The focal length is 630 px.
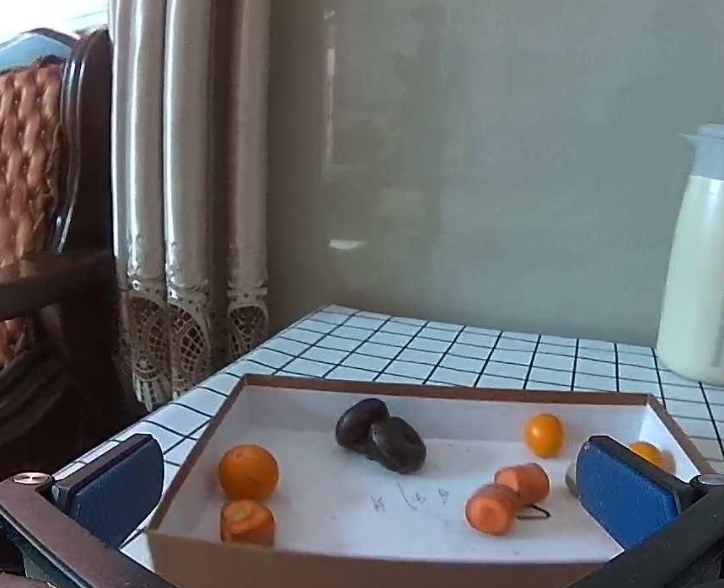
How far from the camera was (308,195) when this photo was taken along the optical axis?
867 mm

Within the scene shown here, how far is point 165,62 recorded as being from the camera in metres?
0.732

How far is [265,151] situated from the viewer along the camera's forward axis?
813 millimetres

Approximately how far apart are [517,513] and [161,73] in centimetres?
65.7

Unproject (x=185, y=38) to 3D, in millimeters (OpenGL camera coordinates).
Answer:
(-220, 317, -718)

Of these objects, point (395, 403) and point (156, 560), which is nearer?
point (156, 560)

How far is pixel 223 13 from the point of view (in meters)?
0.755

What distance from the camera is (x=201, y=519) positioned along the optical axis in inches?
14.33

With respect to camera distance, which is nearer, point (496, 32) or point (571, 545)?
point (571, 545)

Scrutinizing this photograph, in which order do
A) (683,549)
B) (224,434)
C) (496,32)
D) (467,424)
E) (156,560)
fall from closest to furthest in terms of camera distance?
(683,549), (156,560), (224,434), (467,424), (496,32)

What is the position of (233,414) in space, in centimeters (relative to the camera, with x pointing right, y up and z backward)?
(-9.6, -9.0, -45.9)

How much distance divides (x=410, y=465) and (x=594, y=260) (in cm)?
43.3

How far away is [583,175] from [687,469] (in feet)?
1.445

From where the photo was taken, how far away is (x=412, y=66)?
77.9 centimetres

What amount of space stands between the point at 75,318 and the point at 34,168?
0.235m

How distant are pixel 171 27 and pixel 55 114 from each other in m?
0.250

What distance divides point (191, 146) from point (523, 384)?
19.07 inches

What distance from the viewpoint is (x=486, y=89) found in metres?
0.751

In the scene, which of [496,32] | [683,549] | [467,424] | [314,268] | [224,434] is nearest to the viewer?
[683,549]

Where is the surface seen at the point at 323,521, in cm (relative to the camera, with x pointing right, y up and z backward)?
(-2.5, -14.4, -38.1)

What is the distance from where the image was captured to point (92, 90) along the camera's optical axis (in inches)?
31.82

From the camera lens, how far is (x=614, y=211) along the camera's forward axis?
2.379 ft

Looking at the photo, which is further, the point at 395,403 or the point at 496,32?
the point at 496,32
